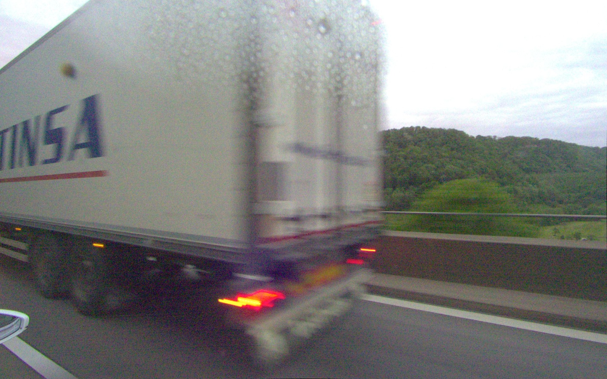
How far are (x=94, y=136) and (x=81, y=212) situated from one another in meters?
0.99

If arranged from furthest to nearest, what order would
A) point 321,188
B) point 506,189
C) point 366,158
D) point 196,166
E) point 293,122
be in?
1. point 506,189
2. point 196,166
3. point 366,158
4. point 293,122
5. point 321,188

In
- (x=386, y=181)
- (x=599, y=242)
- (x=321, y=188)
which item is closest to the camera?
(x=321, y=188)

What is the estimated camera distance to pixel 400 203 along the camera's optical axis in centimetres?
341

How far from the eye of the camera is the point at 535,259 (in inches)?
177

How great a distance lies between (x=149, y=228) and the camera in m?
3.09

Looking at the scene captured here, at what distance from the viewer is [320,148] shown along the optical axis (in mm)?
2027

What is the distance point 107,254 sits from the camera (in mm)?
3697

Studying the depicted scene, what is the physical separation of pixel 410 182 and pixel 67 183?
179 inches

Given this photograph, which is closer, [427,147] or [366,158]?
[366,158]

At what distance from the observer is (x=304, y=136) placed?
84.0 inches

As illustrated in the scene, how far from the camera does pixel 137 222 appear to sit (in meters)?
3.24

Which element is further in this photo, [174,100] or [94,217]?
[94,217]

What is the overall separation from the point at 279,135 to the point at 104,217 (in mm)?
2692

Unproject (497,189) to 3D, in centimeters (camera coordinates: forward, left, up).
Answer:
(1859, -1162, 37)

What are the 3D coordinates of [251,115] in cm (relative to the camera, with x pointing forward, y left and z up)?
(237, 40, 58)

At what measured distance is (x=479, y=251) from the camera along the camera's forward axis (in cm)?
486

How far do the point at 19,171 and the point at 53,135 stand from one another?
1.68 metres

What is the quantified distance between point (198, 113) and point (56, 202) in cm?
328

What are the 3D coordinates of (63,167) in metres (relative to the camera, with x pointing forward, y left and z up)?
(4.27, 3.30, 0.36)

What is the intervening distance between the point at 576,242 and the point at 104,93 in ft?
21.8

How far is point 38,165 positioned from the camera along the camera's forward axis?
4.87 metres

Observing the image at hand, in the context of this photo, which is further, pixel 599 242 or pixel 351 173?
pixel 599 242
